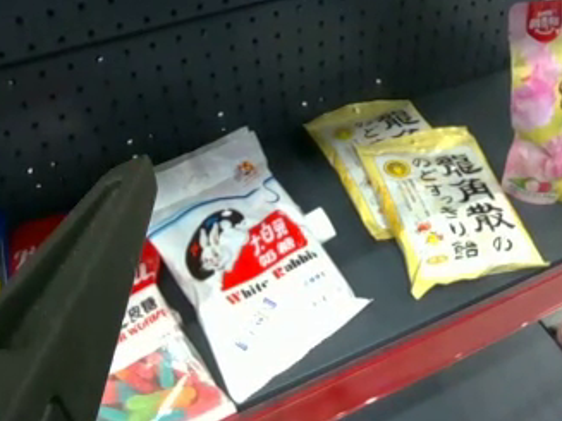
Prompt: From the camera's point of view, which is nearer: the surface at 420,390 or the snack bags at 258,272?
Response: snack bags at 258,272

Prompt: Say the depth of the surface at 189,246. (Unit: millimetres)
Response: 492

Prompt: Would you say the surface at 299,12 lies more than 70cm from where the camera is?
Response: No.

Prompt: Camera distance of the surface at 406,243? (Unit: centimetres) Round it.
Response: 51

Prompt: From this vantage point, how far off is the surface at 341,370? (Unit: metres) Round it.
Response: 0.46

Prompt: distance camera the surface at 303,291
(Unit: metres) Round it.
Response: 0.48

